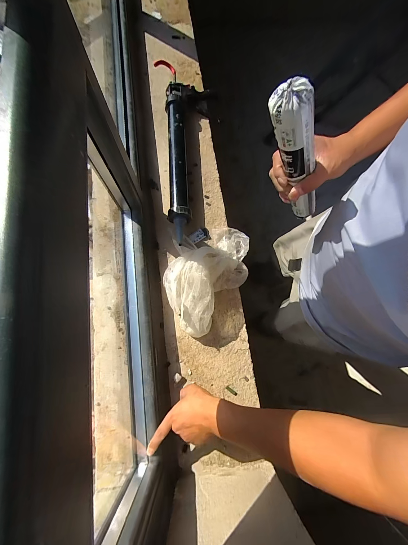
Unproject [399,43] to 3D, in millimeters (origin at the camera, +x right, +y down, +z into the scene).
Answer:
(947, -1106, 1121)

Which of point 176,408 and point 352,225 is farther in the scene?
point 176,408

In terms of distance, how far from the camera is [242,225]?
141.4cm

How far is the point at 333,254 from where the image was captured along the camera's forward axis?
13.90 inches

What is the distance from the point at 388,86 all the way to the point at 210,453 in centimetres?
189.3

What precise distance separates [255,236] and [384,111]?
1.078 metres

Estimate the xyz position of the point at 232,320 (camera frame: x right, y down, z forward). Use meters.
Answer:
(0.071, 0.121, 0.585)

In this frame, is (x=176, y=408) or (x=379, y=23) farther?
(x=379, y=23)

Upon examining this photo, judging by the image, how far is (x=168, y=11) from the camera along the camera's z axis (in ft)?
2.653

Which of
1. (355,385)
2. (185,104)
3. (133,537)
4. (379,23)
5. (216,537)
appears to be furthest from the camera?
(355,385)

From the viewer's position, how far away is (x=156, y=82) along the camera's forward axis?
0.740m

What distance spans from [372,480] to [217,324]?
1.224 feet

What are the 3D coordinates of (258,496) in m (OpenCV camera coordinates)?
(0.097, 0.393, 0.407)

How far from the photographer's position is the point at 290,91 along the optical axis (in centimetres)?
22.5

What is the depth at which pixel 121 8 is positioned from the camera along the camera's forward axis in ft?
2.381

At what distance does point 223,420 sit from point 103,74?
1.049 metres

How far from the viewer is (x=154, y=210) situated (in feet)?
2.036

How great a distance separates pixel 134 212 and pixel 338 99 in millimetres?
1528

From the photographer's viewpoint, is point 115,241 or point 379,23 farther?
point 379,23

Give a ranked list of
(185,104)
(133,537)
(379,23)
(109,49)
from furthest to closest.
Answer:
(379,23) → (109,49) → (185,104) → (133,537)

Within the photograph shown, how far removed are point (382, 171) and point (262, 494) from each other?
1.790ft

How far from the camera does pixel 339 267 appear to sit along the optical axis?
34.1cm

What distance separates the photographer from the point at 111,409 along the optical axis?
52.3cm
